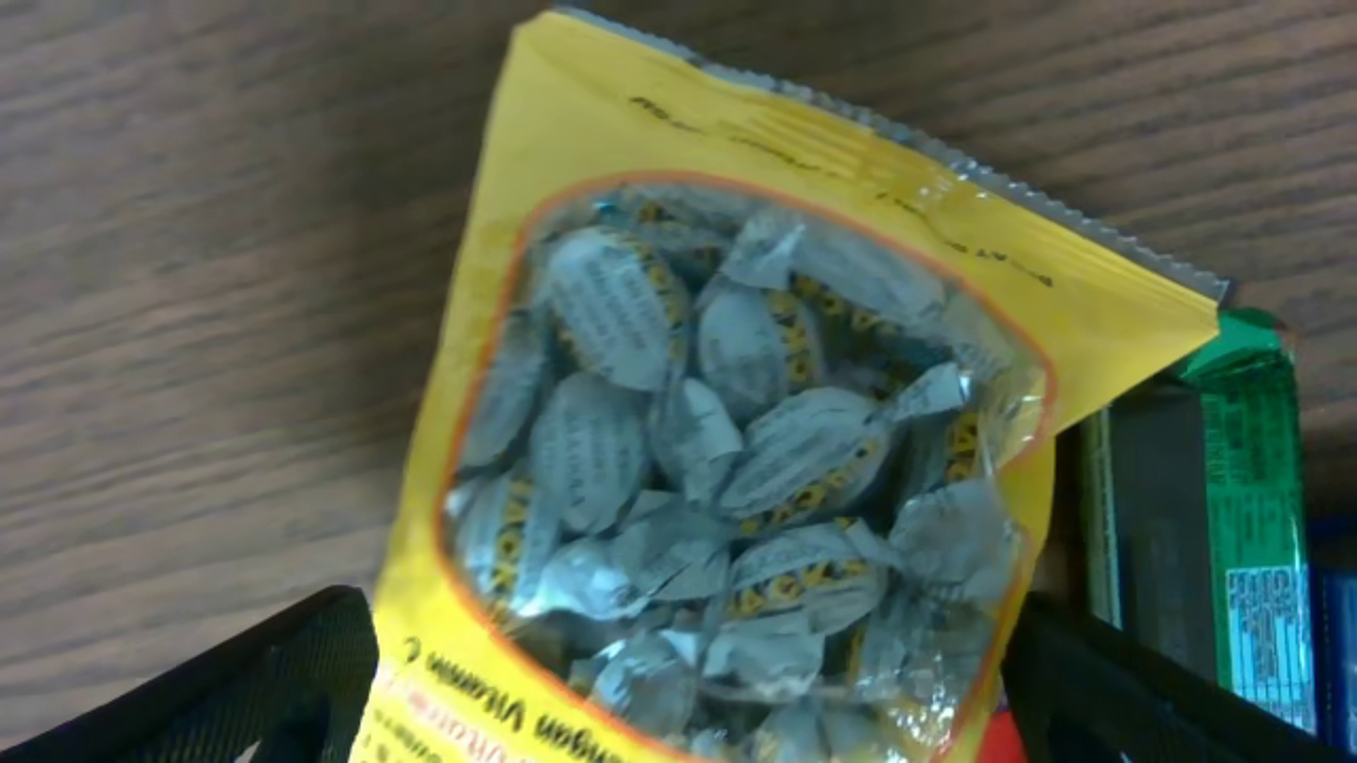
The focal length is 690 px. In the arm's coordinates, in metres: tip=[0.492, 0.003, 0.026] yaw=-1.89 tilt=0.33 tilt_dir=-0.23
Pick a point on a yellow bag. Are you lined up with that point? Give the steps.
Yellow bag: pixel (741, 424)
Going straight down, the gripper lands at: (677, 612)
Error right in the image: about 0.009 m
Error up in the image: about 0.027 m
Image right, in the arm's axes = (cos(yaw), sin(yaw)) = (cos(-1.89), sin(-1.89)) = (-0.314, -0.949)
Image up, in the arm's axes = (-sin(yaw), cos(yaw)) = (0.949, -0.314)
Move = error right * image right + error up * image up = 0.009 * (-0.314, -0.949) + 0.027 * (0.949, -0.314) = (0.023, -0.017) m
New position = tip + move = (0.492, 0.003) + (0.023, -0.017) = (0.515, -0.014) m
Length of the move = sqrt(0.023^2 + (-0.017)^2) = 0.029 m
Lined up (within 0.02 m)? 0.029 >= 0.02, so no
